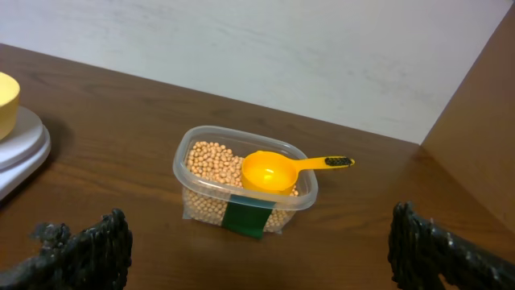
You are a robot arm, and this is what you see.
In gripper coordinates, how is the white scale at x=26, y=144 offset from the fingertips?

Left: 24.6cm, down: 4.5cm, forward: 17.8cm

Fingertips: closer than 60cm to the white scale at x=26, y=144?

Yep

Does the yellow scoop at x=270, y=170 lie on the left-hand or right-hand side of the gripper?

Right

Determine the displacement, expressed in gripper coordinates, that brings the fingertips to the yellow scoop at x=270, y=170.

Right: 1.7cm, down: 8.4cm, forward: 19.4cm

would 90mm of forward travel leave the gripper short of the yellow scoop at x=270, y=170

Yep

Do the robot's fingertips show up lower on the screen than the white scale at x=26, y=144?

Yep

